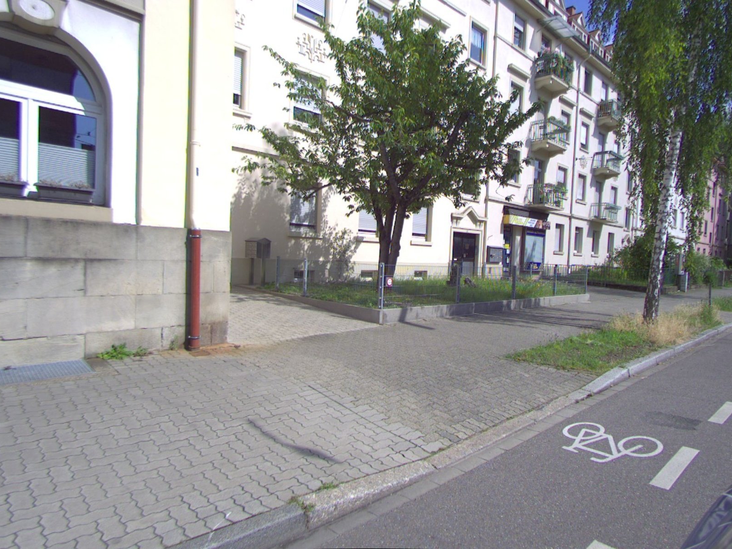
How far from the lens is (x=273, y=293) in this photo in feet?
37.6

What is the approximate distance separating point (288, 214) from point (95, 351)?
916 centimetres

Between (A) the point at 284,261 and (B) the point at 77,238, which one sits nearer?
(B) the point at 77,238

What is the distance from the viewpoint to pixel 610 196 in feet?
104

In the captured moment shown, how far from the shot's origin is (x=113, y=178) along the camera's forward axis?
552 centimetres

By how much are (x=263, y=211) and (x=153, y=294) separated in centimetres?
804

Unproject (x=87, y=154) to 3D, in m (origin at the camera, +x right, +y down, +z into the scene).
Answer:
(-3.42, -1.42, 5.63)

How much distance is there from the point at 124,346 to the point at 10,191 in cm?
201

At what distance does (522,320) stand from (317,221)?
770cm

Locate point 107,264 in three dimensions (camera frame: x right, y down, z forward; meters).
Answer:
(-3.03, -0.11, 5.37)

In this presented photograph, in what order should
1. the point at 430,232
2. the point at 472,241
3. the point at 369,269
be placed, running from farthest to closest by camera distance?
the point at 472,241, the point at 430,232, the point at 369,269

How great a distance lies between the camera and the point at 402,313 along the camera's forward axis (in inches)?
357

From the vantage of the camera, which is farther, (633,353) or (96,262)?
(633,353)

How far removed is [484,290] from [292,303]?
4817 millimetres

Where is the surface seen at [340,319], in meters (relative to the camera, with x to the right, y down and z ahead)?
(-0.50, 0.83, 8.78)

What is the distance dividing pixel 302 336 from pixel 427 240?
12079 millimetres

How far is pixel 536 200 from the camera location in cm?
2373

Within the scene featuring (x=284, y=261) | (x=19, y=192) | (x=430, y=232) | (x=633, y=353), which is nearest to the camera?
(x=19, y=192)

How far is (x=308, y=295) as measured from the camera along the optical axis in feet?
34.6

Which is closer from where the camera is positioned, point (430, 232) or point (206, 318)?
point (206, 318)

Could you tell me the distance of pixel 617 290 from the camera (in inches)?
809

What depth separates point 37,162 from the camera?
17.3ft

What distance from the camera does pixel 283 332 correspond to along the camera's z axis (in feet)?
24.3
